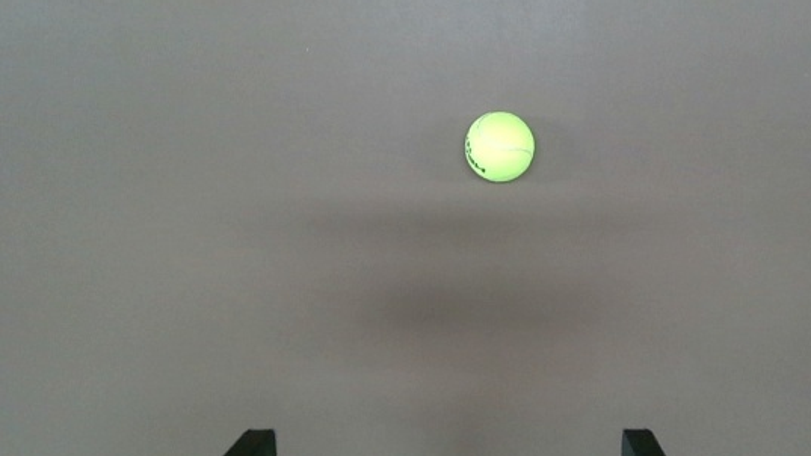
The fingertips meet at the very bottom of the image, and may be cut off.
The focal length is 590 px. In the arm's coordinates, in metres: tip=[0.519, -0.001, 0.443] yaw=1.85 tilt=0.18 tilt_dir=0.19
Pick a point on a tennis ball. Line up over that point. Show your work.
Tennis ball: at (499, 145)
Spot straight below the gripper: (483, 172)
Gap right in the picture: about 0.015 m
Gap up in the picture: about 0.027 m
Picture right, in the arm's axes = (cos(yaw), sin(yaw)) = (cos(1.85), sin(1.85)) = (-0.276, 0.961)
Picture up, in the arm's axes = (-sin(yaw), cos(yaw)) = (-0.961, -0.276)
Move = gap right * picture right + gap up * picture up = 0.015 * (-0.276, 0.961) + 0.027 * (-0.961, -0.276) = (-0.030, 0.007) m
Target = tip + move = (0.519, -0.001) + (-0.030, 0.007) = (0.489, 0.006) m
Length of the move = sqrt((-0.030)^2 + 0.007^2) = 0.031 m
Lined up before moving (within 0.02 m)? 0.031 >= 0.02, so no
